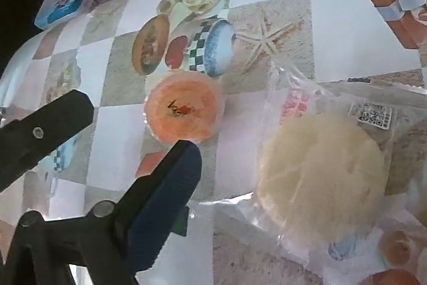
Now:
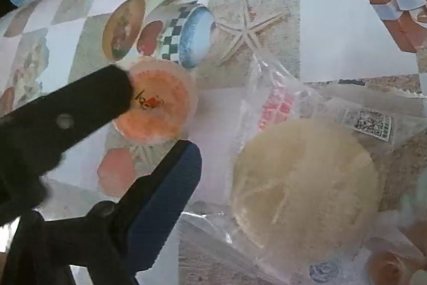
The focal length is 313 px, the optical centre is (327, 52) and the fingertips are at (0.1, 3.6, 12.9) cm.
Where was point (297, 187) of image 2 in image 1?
[311, 174]
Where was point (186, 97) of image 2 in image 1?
[214, 103]
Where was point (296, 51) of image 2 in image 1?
[310, 55]
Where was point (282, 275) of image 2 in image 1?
[302, 253]
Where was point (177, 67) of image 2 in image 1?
[204, 77]
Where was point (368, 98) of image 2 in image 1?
[373, 93]
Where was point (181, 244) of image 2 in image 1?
[215, 231]
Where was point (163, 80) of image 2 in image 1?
[193, 89]
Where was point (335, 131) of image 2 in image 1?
[344, 124]
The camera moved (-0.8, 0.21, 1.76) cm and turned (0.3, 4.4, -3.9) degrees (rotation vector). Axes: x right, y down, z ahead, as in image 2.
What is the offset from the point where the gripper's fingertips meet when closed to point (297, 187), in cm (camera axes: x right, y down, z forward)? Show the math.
Match in image 1: (311, 174)
Lens distortion: too large to triangulate
Estimated depth ≈ 9.4 cm
Right of the camera ≈ -1.0 cm
Down from the camera ≈ 4.4 cm
From the fingertips = (right, down, depth) - fingertips = (-1.0, 4.4, 9.4) - (0.1, 3.6, 12.9) = (-1.1, 0.8, -3.5) cm
Between the fingers? maybe
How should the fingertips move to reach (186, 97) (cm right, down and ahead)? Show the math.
Match in image 1: (214, 103)
Lens distortion: too large to triangulate
Estimated depth ≈ 14.4 cm
Right of the camera ≈ -7.1 cm
Down from the camera ≈ 2.3 cm
From the fingertips = (right, down, depth) - fingertips = (-7.1, 2.3, 14.4) - (0.1, 3.6, 12.9) = (-7.2, -1.3, 1.5) cm
Between the fingers? no
